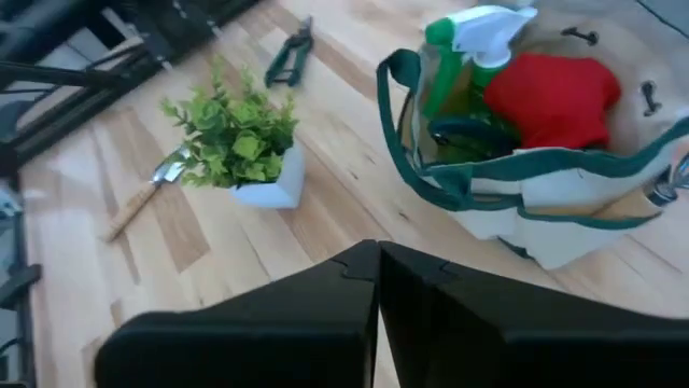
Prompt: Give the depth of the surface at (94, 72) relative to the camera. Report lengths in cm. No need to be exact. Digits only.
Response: 58

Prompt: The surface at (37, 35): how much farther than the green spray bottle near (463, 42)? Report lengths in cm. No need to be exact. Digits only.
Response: 50

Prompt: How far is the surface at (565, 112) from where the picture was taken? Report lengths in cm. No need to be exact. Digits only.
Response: 24

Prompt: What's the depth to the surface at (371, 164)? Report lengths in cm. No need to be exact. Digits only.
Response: 40

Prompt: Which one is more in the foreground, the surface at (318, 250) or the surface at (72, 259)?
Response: surface at (318, 250)

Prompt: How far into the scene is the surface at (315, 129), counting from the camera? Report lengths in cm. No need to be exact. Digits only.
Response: 45

